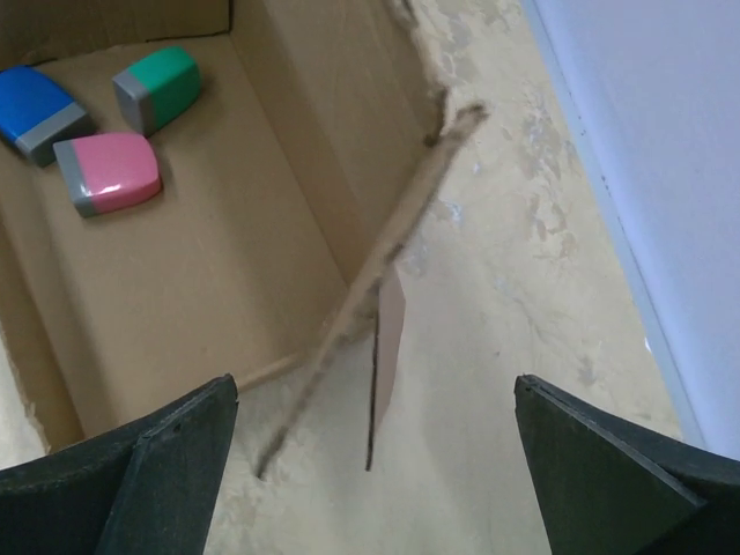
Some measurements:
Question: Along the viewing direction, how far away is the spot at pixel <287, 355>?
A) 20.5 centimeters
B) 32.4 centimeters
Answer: B)

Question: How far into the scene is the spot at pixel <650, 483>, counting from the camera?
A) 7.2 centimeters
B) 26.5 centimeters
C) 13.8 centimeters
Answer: A)

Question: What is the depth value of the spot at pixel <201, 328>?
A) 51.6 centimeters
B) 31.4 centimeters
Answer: B)

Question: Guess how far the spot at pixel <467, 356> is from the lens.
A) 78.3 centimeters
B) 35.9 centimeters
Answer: B)

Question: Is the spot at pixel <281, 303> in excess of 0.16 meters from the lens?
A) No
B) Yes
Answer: B)

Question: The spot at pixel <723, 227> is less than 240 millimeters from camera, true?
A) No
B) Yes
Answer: A)

